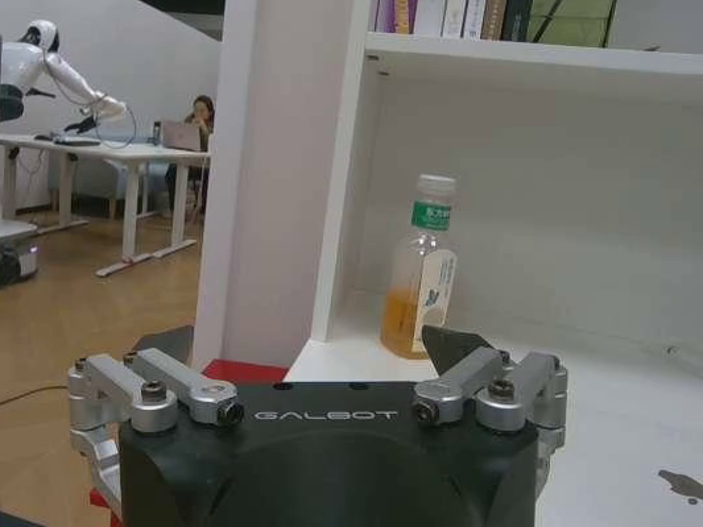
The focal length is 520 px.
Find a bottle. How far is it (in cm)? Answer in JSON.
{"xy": [426, 264], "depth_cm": 55.5}
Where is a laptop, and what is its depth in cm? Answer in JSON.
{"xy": [177, 135], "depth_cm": 441.5}
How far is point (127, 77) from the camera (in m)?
5.47
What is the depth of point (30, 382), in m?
1.84
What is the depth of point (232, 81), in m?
0.83
